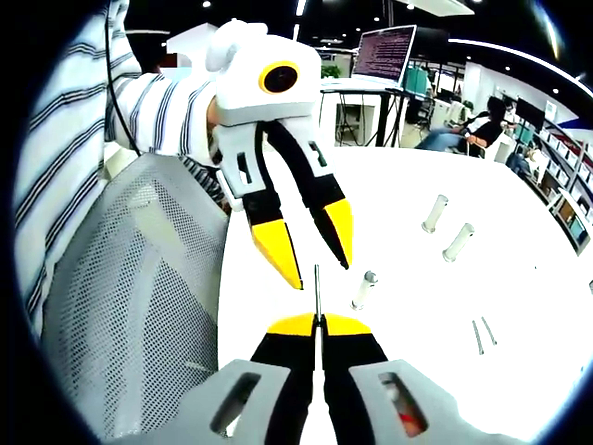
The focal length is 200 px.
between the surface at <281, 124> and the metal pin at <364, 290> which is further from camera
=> Probably the metal pin at <364, 290>.
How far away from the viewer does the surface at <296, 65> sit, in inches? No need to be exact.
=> It's 4 in away.
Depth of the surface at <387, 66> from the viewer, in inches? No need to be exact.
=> It's about 17 in away.
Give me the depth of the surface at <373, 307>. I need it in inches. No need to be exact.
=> I'd estimate 8 in.
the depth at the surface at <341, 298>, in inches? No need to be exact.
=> Its depth is about 8 in.
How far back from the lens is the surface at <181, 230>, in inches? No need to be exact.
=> Looks like 8 in.
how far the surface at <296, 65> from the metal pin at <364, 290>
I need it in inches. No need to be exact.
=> approx 7 in
